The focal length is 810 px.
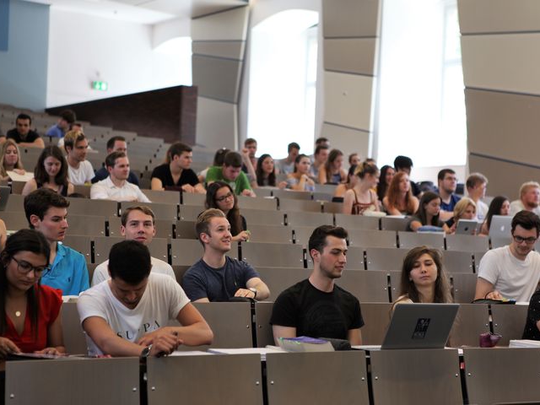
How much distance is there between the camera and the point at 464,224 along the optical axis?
634 cm

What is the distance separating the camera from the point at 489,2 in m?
9.55

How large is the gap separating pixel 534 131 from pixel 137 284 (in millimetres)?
7228

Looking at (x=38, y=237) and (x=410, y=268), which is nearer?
(x=38, y=237)

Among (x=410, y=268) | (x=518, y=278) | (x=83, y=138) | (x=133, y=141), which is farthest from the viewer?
(x=133, y=141)

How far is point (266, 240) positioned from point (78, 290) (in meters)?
1.97

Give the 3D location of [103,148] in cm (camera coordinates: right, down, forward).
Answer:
(-204, -66, 997)

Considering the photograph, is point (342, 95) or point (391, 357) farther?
point (342, 95)

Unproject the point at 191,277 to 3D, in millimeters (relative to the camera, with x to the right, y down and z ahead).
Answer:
(-372, 356, 3868)

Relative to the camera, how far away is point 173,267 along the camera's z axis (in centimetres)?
415

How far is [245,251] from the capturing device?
4.80 metres

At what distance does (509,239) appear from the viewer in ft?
20.3

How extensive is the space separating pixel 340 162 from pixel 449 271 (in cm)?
390

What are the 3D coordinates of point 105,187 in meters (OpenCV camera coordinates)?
(-1.14, -0.10, 5.64)

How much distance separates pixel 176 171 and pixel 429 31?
6339mm

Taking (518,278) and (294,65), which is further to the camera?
(294,65)

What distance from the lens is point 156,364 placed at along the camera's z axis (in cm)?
250

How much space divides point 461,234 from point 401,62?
18.6 ft

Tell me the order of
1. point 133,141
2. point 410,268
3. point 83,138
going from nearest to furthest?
point 410,268, point 83,138, point 133,141

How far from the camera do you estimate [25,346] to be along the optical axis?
2831 mm

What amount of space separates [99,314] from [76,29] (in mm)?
13901

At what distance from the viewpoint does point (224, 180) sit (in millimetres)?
6556

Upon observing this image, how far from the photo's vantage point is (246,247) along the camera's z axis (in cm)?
481
